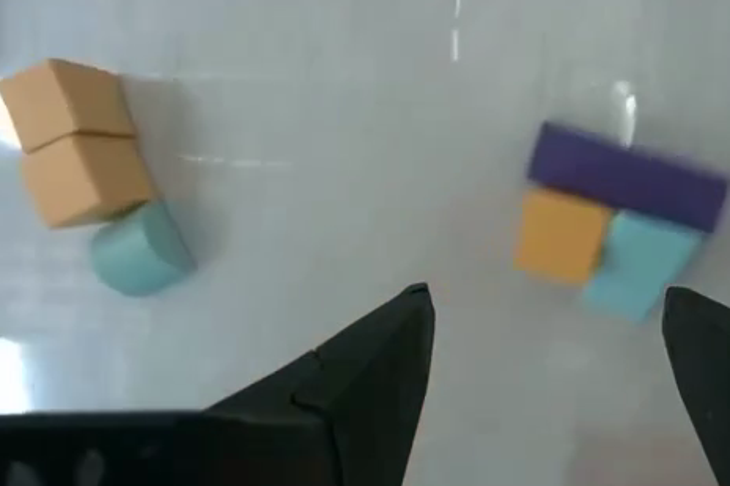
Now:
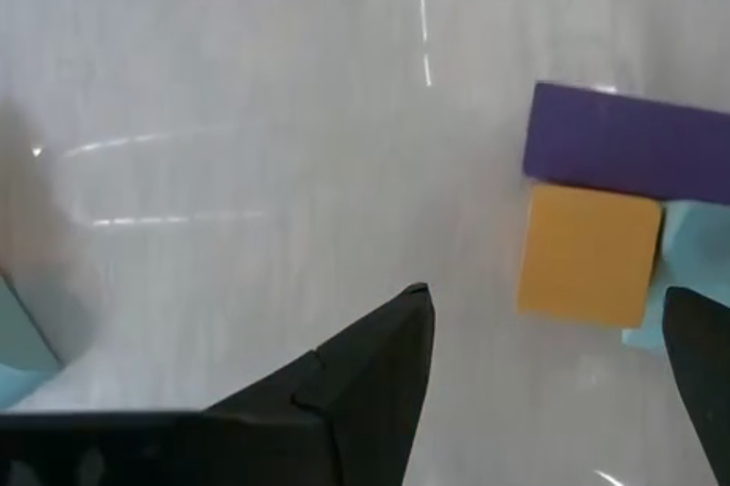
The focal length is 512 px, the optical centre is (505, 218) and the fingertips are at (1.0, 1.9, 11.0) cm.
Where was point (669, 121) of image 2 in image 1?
[629, 158]
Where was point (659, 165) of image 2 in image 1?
[618, 188]
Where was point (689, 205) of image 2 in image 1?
[626, 215]
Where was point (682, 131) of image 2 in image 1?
[636, 166]
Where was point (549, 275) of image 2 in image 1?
[534, 248]
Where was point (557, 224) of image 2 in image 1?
[544, 217]
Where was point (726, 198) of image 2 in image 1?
[657, 214]
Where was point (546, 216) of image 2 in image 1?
[538, 211]
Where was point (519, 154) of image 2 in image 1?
[526, 166]
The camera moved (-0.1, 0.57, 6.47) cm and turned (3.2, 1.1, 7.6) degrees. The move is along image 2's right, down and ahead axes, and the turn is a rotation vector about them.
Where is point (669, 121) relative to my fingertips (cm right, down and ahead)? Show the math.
Same point in image 1: (629, 158)
Lens distortion: small
With the camera's turn undone = (629, 158) rotated by (-3.2, -1.1, -7.6) degrees = (611, 172)
Parallax in x = 611 - 669 = -58 px
Pixels from centre = 611 - 505 = 106 px
Depth = (focal length × move right - pixels from centre × move ahead) / parallax = (512 × (-0.1) - 106 × 6.47) / (-58) = (-51.2 - 685.82) / (-58) = -737.02 / (-58) = 12.7 cm
Right of the camera = (x - centre x) × depth / focal length = (669 - 505) × 12.7 / 512 = 4.1 cm
Down from the camera = (y - centre y) × depth / focal length = (121 - 218) × 12.7 / 512 = -2.4 cm
Offset = (right, down, depth) - fingertips = (4.1, -2.4, 12.7) - (1.0, 1.9, 11.0) = (3.1, -4.3, 1.7) cm
If I closed now, would that point be between the fingertips? no
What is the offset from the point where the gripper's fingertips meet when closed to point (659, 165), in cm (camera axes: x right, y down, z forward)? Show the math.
Same point in image 1: (618, 188)
Lens distortion: small
With the camera's turn undone = (618, 188) rotated by (-3.2, -1.1, -7.6) degrees = (604, 203)
Parallax in x = 604 - 659 = -55 px
Pixels from centre = 604 - 505 = 99 px
Depth = (focal length × move right - pixels from centre × move ahead) / parallax = (512 × (-0.1) - 99 × 6.47) / (-55) = (-51.2 - 640.53) / (-55) = -691.73 / (-55) = 12.6 cm
Right of the camera = (x - centre x) × depth / focal length = (659 - 505) × 12.6 / 512 = 3.8 cm
Down from the camera = (y - centre y) × depth / focal length = (165 - 218) × 12.6 / 512 = -1.3 cm
Offset = (right, down, depth) - fingertips = (3.8, -1.3, 12.6) - (1.0, 1.9, 11.0) = (2.8, -3.2, 1.6) cm
If I closed now, would that point be between the fingertips? no
